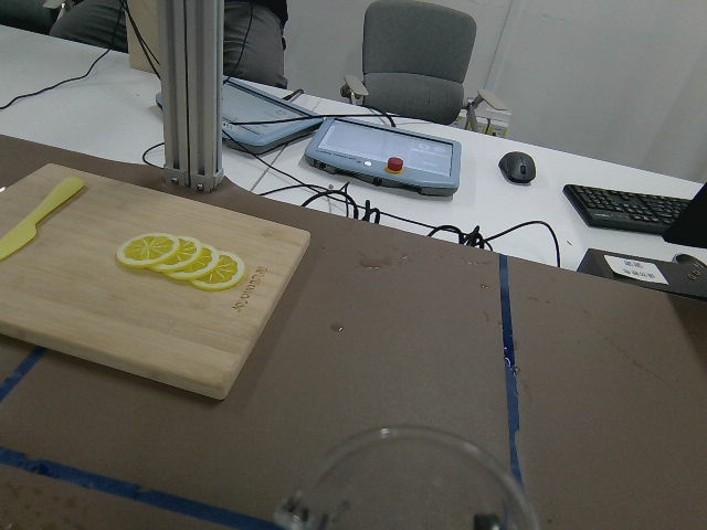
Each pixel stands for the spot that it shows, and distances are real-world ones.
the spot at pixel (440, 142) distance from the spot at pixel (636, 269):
50 cm
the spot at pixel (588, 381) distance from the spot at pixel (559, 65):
217 cm
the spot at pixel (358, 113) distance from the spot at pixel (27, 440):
101 cm
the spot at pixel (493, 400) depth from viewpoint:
46 cm
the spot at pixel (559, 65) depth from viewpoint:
229 cm
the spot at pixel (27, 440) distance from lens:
36 cm
